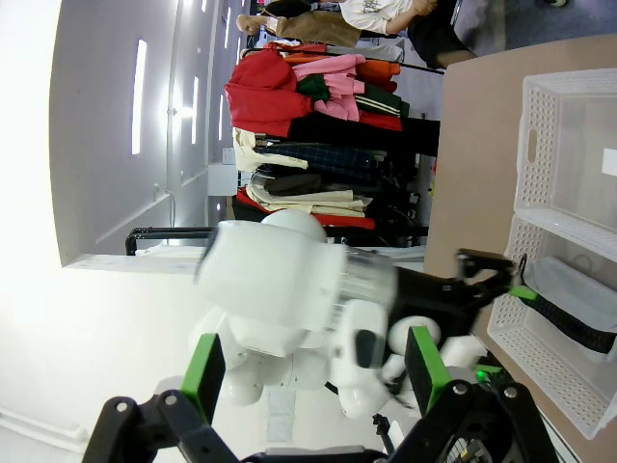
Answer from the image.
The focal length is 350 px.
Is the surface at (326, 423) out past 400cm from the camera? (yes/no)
No
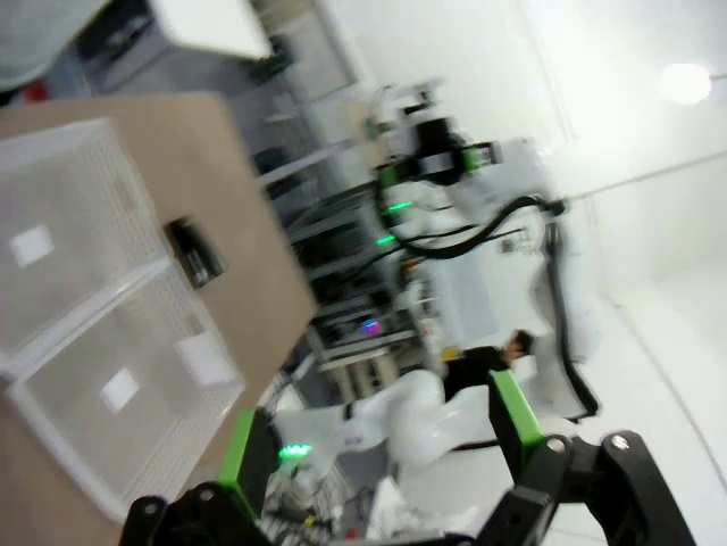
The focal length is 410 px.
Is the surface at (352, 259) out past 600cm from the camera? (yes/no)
No
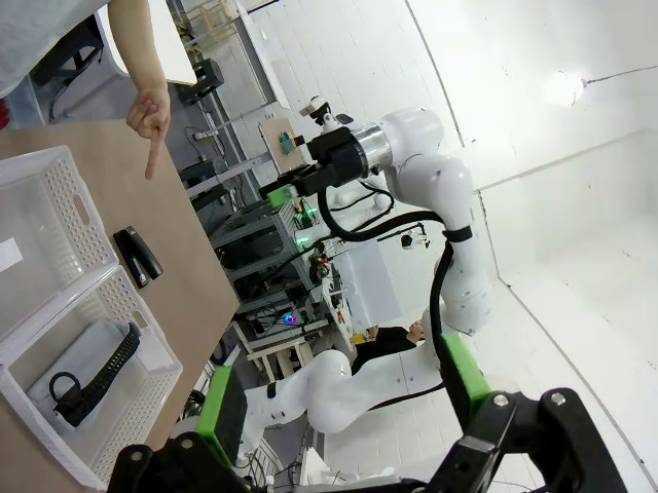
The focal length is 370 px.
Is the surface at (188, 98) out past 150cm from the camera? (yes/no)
Yes
